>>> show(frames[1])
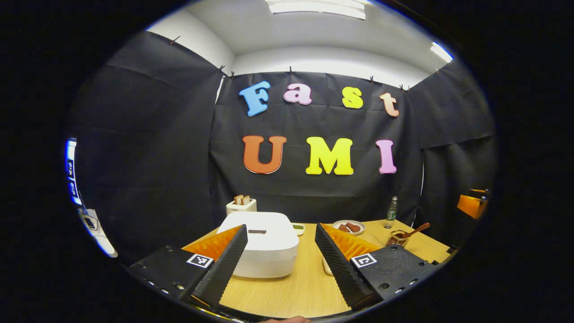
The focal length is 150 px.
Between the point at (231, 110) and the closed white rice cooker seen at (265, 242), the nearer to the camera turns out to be the closed white rice cooker seen at (265, 242).
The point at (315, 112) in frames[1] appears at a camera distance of 39.6 in.
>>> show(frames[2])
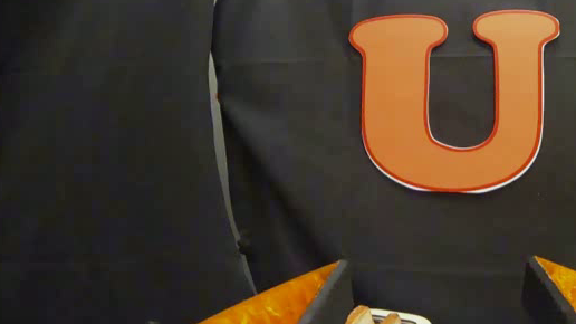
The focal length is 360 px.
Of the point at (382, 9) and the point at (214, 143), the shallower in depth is the point at (382, 9).
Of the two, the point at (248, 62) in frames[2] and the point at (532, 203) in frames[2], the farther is the point at (248, 62) in frames[2].
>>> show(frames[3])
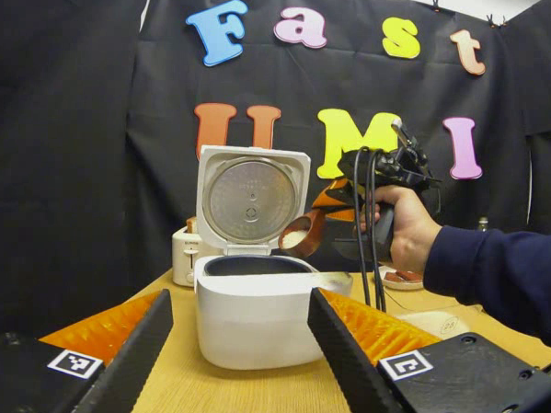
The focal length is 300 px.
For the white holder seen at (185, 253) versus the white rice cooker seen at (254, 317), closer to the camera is the white rice cooker.
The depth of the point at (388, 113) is 41.6 in.
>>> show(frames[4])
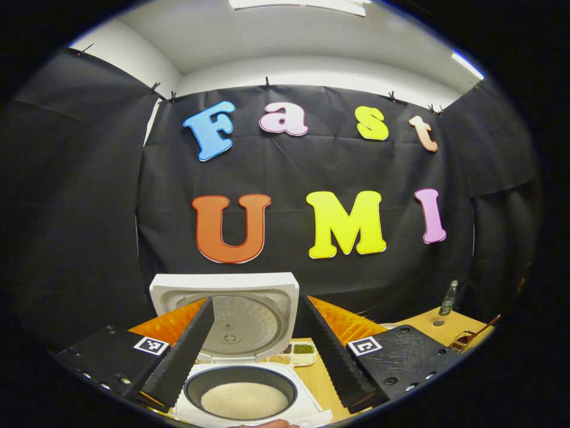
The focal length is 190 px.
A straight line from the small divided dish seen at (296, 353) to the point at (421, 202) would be 35.7 in long.
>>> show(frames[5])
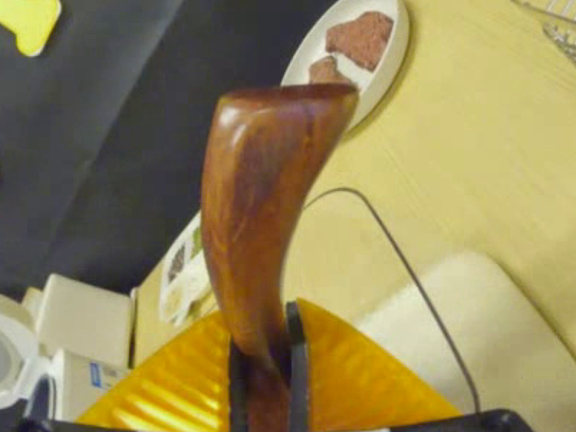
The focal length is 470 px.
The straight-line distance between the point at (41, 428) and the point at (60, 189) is 30.3 in.
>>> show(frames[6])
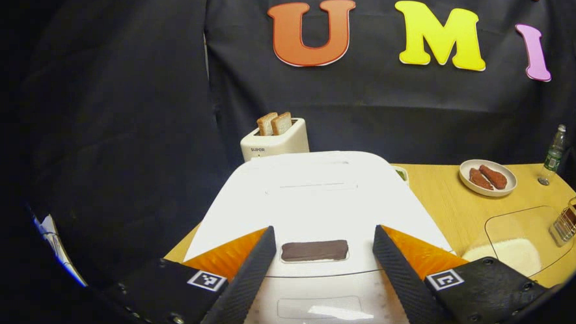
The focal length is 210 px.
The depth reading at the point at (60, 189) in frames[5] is 29.3 in.
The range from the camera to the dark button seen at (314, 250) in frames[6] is 6.1 in.
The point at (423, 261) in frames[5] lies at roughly 11.4 in from the camera.
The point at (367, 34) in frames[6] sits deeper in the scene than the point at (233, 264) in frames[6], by 17.2 in.
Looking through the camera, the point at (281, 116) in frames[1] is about 40.2 in away.
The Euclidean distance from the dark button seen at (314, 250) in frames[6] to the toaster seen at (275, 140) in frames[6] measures 14.0 in.
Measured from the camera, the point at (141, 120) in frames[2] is 22.9 in away.
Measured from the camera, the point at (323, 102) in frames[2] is 23.2 in away.
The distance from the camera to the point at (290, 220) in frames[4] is 29.4 in.
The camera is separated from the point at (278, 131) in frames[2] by 24.8 in.
